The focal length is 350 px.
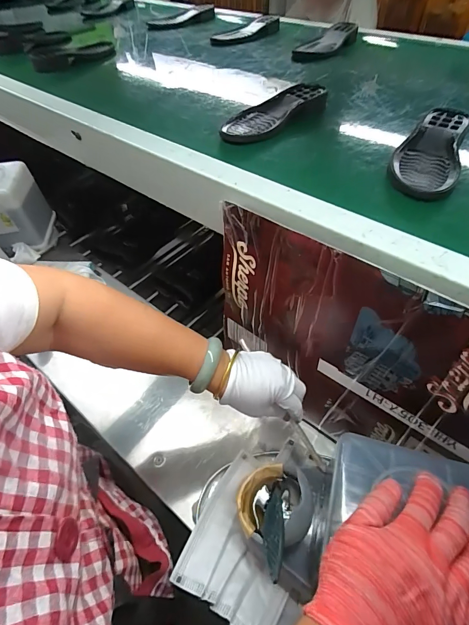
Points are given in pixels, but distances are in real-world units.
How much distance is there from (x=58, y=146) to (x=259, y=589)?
29.75 inches

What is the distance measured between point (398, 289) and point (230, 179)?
231 mm

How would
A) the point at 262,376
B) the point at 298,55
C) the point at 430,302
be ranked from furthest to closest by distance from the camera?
the point at 298,55 > the point at 262,376 > the point at 430,302

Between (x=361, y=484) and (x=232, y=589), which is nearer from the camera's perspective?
(x=361, y=484)

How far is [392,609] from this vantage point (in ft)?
0.803

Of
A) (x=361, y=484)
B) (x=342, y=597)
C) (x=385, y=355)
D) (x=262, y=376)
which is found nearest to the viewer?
(x=342, y=597)

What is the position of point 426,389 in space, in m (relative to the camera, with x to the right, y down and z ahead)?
(0.194, 0.078, 0.352)

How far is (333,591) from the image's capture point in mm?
254

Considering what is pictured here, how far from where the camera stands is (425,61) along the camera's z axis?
74.7cm

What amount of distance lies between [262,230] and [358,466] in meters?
0.265

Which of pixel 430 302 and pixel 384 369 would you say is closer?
pixel 430 302

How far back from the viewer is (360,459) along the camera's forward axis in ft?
1.127

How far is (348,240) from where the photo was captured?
34.6 centimetres

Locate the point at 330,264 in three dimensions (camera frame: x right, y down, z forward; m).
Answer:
(0.098, -0.049, 0.354)

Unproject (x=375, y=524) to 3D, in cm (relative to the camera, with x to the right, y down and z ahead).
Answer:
(11.3, 17.1, 28.1)

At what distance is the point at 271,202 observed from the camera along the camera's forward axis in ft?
1.261

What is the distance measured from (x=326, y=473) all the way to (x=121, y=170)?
1.733ft

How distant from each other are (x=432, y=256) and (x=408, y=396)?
15.3 cm

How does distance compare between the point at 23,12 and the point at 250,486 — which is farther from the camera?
the point at 23,12

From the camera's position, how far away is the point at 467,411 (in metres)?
0.334

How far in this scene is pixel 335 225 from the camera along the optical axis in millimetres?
355

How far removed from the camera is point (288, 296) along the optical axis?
42.3 cm

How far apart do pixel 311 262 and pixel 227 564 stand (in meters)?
0.363
